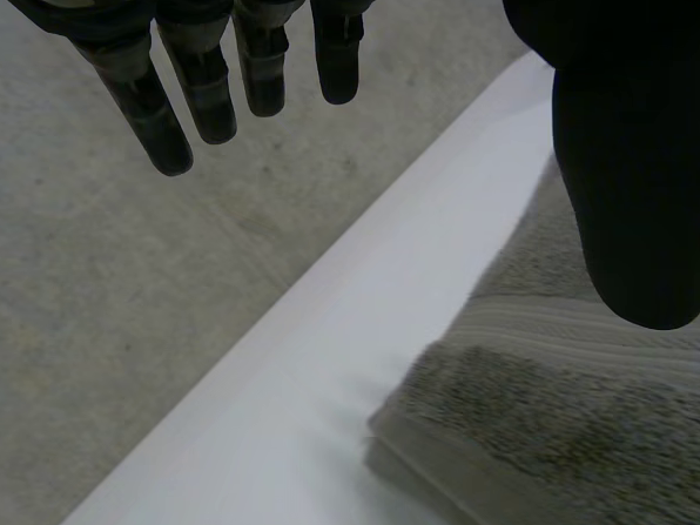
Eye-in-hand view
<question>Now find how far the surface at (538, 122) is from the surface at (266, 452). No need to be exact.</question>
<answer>Around 44 cm, point to point.</answer>
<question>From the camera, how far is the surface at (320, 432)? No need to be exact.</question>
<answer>Roughly 32 cm.</answer>
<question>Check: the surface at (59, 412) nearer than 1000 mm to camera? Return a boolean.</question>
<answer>true</answer>
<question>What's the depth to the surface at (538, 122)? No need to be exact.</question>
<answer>52 cm or so.</answer>
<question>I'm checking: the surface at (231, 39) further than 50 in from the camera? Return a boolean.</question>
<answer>false</answer>
